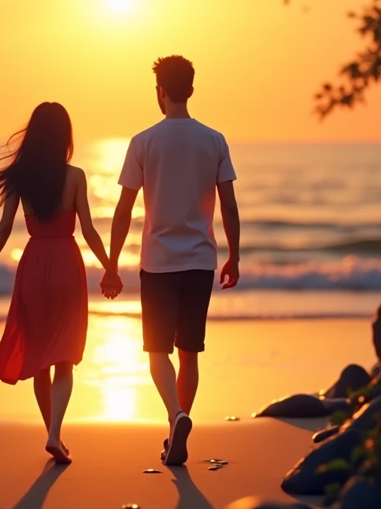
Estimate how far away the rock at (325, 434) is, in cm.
683.2
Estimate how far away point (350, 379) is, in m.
8.469
